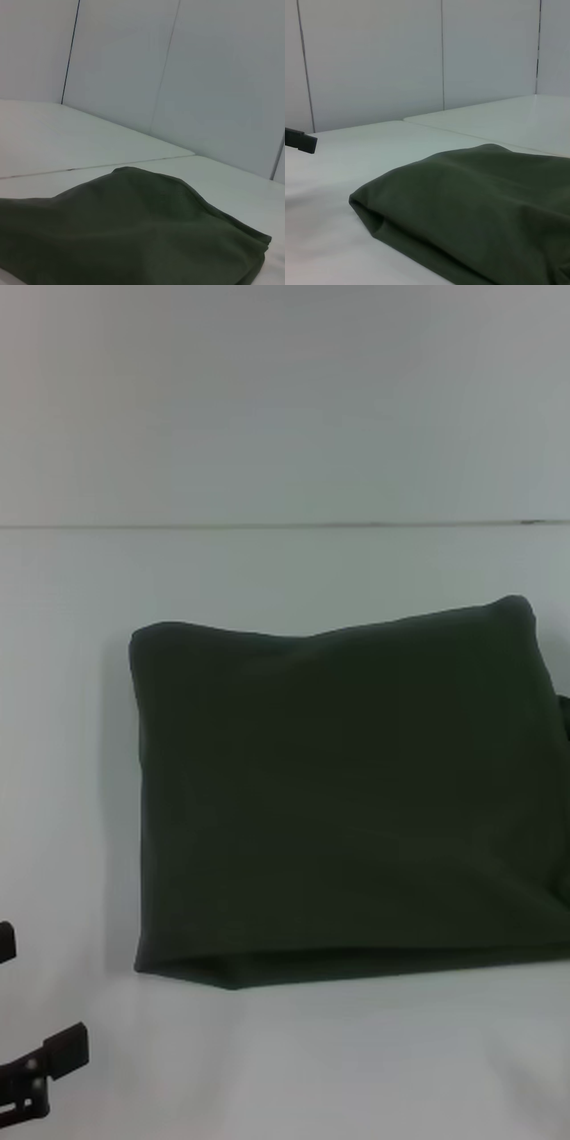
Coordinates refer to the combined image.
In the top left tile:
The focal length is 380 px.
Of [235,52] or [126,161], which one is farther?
[235,52]

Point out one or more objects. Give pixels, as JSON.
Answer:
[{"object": "shirt", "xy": [108, 234]}]

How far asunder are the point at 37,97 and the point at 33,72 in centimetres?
8.7

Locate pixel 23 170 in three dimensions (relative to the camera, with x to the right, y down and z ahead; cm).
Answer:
(-18.3, 4.3, 58.3)

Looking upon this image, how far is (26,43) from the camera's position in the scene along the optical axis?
1.16 meters

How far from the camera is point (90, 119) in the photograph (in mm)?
1181

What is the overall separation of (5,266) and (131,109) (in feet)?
2.86

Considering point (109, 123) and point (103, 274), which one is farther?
point (109, 123)

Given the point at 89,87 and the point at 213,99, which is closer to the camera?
the point at 213,99

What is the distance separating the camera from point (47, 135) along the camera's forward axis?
0.84 metres

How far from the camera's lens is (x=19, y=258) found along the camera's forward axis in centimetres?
34.5

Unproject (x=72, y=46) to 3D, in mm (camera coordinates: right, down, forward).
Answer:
(-237, -328, 1287)

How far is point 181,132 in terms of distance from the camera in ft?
3.54

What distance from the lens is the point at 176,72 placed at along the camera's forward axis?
42.43 inches

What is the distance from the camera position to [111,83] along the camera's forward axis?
1215 mm

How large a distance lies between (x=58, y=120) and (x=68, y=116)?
0.10 metres

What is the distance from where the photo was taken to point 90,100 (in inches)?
49.97

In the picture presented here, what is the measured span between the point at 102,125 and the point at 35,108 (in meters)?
0.21
